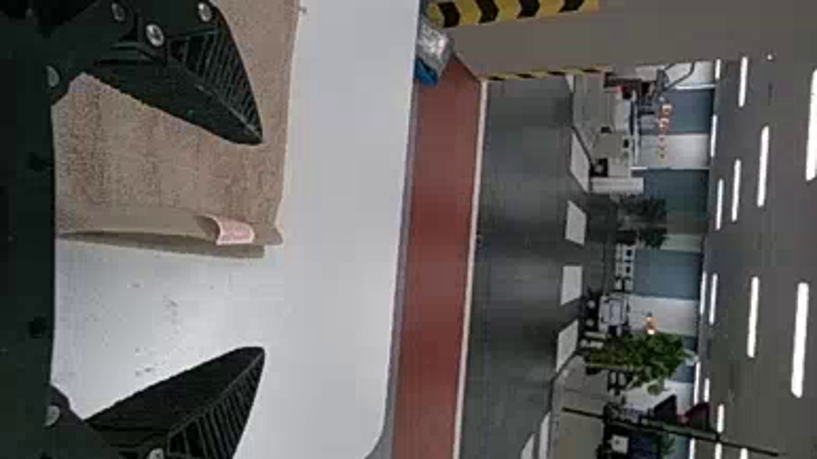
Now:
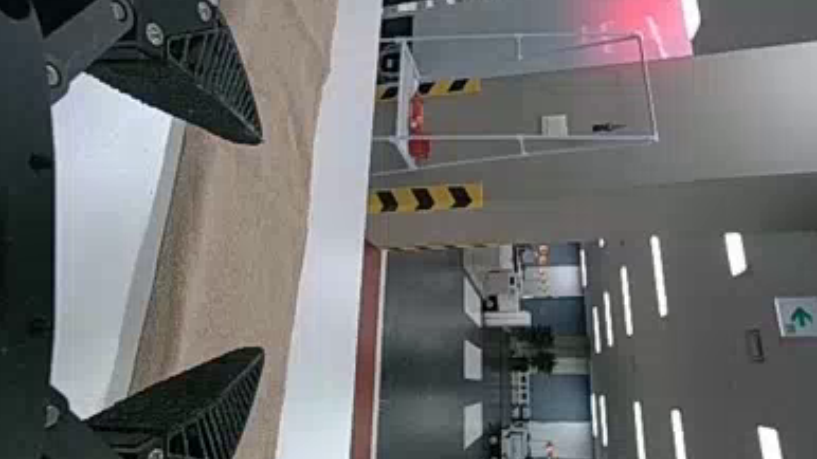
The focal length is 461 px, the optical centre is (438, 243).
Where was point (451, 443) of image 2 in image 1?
[548, 300]
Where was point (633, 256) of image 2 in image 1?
[781, 114]
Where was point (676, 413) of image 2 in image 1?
[803, 287]
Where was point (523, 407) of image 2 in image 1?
[626, 280]
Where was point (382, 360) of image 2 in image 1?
[479, 199]
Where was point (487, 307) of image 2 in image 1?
[596, 172]
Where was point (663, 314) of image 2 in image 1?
[810, 177]
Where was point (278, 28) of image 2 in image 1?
out of view
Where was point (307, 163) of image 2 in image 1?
out of view
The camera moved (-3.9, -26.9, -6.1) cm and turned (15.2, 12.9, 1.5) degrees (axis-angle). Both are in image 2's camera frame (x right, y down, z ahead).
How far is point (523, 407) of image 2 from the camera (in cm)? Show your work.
Same point in image 1: (626, 280)
Lens distortion: small
With the camera's turn undone = (626, 280) rotated by (-15.2, -12.9, -1.5) degrees = (522, 399)
Parallax in y = 399 - 407 = -8 px, too small to triangulate
Depth by eye ≈ 1441.5 cm
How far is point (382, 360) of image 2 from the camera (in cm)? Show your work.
Same point in image 1: (479, 199)
Lens distortion: small
With the camera's turn undone = (479, 199) rotated by (-15.2, -12.9, -1.5) degrees = (374, 323)
Parallax in y = 323 - 360 = -37 px
Pixels from centre = 323 - 243 = 80 px
Depth = (focal length · move down - pixels from centre · move ahead) / parallax = (461 · (-26.9) - 80 · (-6.1)) / (-37) = (-12400.9 - (-488)) / (-37) = -11912.9 / (-37) = 322.0 cm
